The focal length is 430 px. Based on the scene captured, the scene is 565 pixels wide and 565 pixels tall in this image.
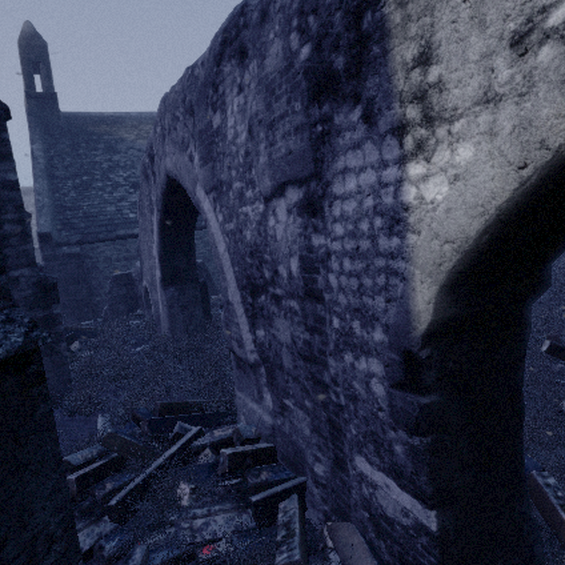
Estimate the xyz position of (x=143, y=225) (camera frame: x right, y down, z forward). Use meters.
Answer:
(-3.62, -1.49, 10.71)

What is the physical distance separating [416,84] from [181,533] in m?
3.85

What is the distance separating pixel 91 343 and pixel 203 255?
775cm

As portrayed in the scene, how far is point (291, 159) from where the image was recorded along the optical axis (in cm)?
308

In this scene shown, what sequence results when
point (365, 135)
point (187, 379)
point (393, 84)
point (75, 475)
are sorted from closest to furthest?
point (393, 84), point (365, 135), point (75, 475), point (187, 379)

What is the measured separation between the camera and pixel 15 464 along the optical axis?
2.48 m

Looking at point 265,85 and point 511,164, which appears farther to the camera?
point 265,85

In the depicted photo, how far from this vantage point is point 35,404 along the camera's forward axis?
105 inches

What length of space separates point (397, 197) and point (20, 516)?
110 inches

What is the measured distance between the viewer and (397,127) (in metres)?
2.11

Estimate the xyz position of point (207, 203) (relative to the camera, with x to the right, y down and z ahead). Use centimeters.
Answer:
(-93, -98, 507)

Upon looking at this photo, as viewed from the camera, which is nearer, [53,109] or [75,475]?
[75,475]

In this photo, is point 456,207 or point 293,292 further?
point 293,292

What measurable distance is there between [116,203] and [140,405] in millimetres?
12015

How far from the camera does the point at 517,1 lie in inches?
58.8

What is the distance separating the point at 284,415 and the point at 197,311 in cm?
567

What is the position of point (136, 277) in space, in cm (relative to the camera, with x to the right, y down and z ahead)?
(-459, -18, 1304)

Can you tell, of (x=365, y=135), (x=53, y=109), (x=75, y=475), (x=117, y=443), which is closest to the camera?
(x=365, y=135)

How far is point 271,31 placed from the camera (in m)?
3.08

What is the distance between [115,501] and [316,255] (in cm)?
295

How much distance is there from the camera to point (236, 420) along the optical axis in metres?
5.51

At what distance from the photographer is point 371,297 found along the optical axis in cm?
254

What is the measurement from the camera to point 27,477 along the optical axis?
256cm
